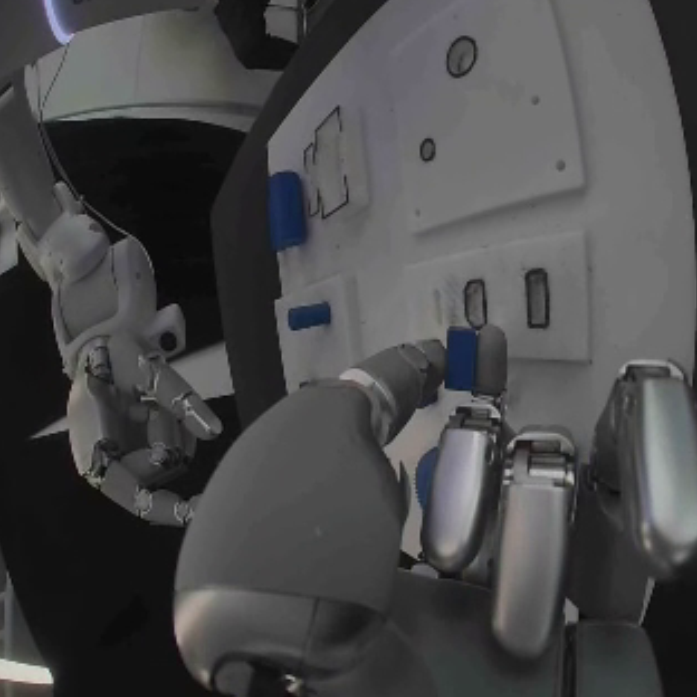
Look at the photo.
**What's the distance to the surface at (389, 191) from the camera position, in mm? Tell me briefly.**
Along the camera's viewing axis, the surface at (389, 191) is 206mm out.

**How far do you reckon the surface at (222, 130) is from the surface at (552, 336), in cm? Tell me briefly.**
The distance separating the surface at (222, 130) and the surface at (552, 336) is roughly 175.1cm.

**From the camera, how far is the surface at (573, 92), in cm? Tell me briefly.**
The surface at (573, 92) has a depth from the camera of 10.1cm.

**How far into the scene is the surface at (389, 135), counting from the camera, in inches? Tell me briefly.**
The z-distance from the camera to the surface at (389, 135) is 7.8in.

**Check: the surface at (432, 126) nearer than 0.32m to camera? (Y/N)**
Y

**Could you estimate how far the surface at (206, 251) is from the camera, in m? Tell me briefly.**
Along the camera's viewing axis, the surface at (206, 251) is 1.428m out.

